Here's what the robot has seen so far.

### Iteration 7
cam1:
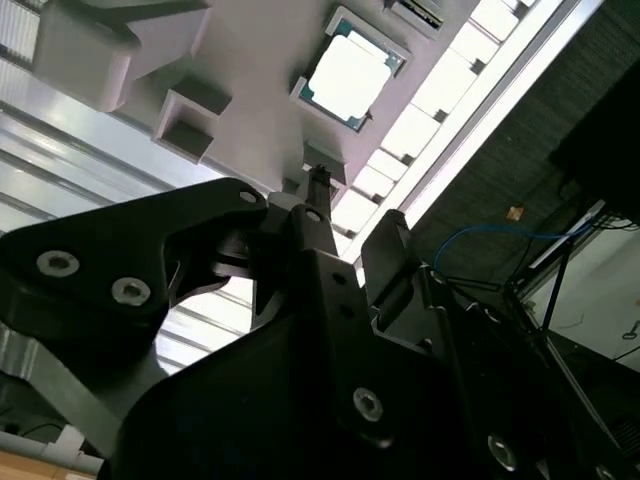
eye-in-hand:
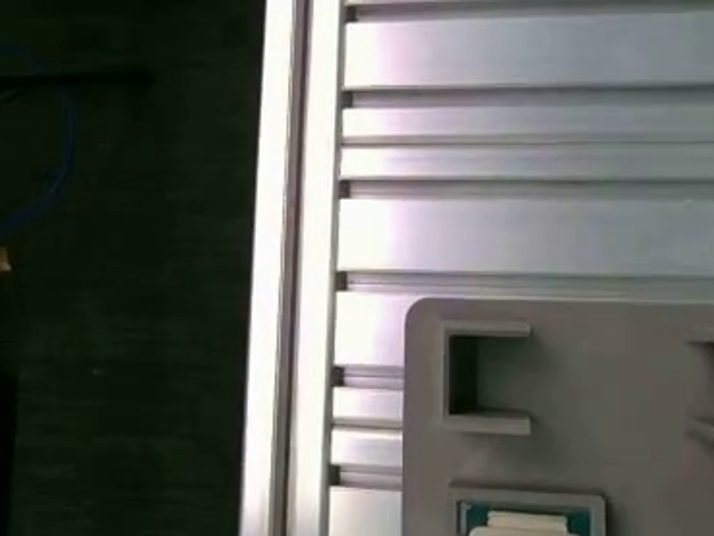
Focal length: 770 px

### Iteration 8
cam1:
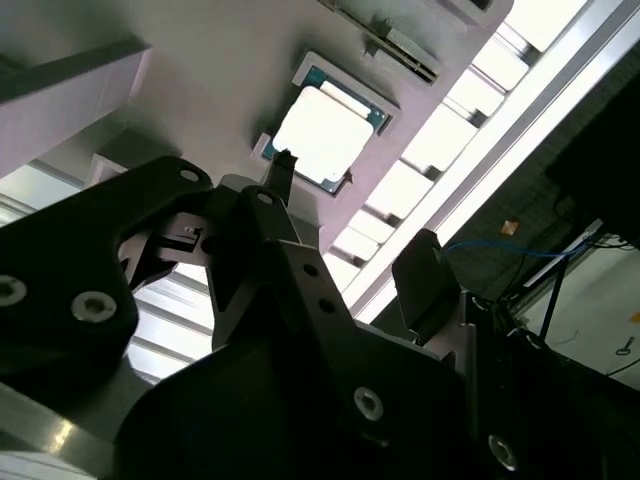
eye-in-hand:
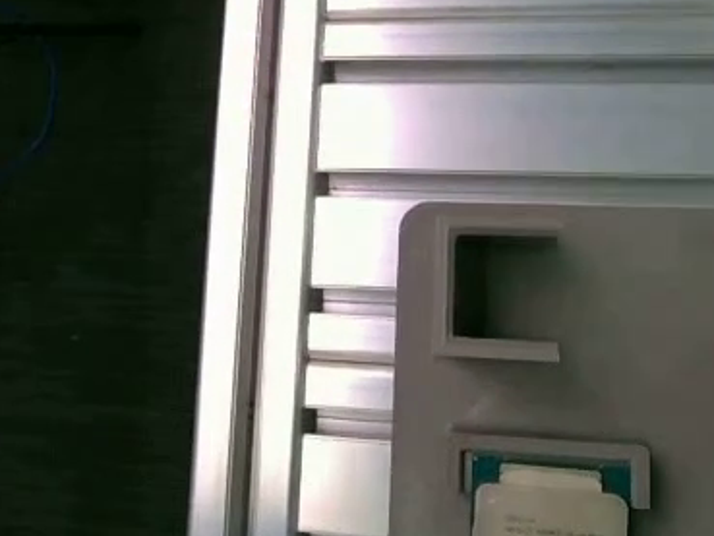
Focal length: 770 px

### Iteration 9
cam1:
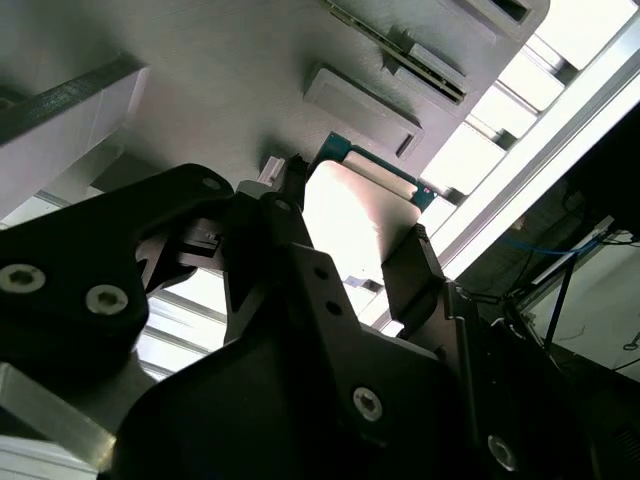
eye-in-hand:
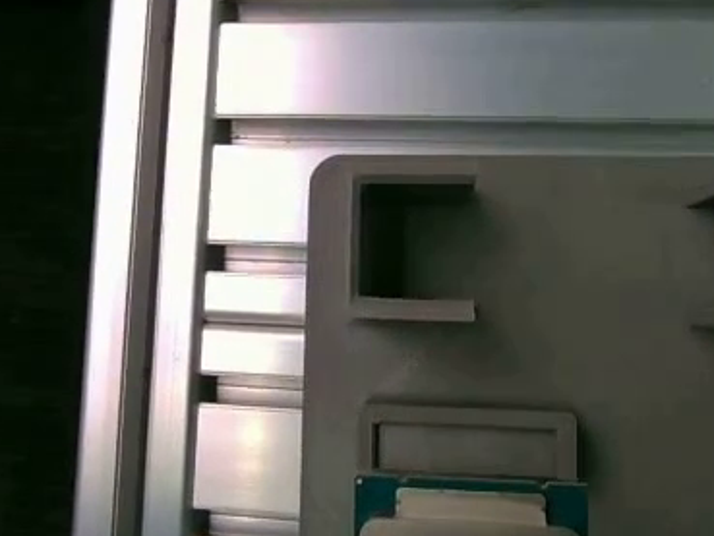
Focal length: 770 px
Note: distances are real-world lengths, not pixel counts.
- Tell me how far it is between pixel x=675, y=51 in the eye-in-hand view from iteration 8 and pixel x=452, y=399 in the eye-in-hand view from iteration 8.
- 134 mm.
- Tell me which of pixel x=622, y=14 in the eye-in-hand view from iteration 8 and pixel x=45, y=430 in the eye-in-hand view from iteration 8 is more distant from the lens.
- Pixel x=45, y=430 in the eye-in-hand view from iteration 8.
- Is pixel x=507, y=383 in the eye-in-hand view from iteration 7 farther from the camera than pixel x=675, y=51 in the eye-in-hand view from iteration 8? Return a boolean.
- True
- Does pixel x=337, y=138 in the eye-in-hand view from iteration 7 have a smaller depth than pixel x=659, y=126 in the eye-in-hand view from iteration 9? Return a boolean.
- False
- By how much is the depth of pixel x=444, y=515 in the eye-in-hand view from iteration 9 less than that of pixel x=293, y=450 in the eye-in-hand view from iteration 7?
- 188 mm.
